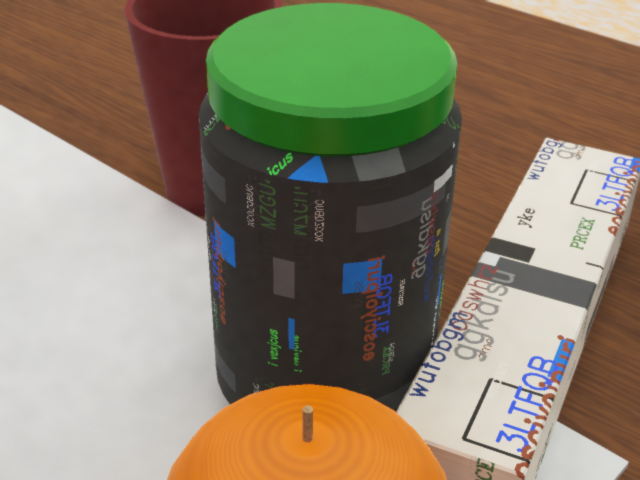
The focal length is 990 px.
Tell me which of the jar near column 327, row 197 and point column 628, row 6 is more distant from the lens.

point column 628, row 6

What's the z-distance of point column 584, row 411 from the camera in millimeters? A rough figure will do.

353

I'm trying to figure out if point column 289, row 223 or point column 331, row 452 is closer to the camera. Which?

point column 331, row 452

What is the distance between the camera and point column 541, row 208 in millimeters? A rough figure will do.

389

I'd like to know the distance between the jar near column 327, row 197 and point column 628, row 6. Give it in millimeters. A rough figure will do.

2896

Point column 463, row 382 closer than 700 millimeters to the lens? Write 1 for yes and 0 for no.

1

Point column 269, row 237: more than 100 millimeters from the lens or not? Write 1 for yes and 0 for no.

1

